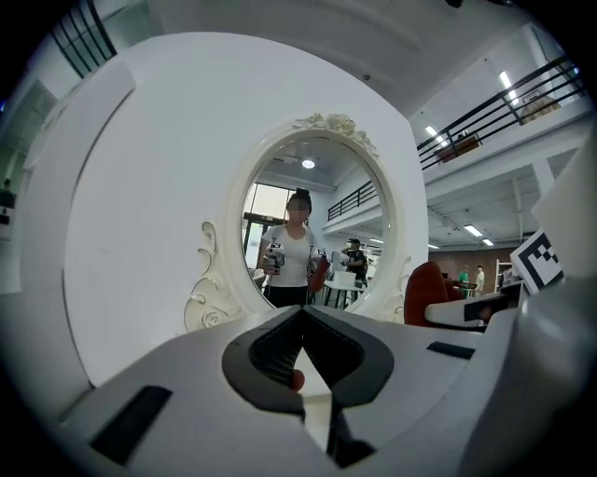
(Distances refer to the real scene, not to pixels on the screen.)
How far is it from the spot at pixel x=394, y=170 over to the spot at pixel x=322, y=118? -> 0.327 metres.
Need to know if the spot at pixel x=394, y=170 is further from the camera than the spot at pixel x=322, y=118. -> Yes.
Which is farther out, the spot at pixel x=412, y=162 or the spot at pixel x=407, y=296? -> The spot at pixel x=412, y=162.
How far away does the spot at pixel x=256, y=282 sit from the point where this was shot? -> 0.332 metres.
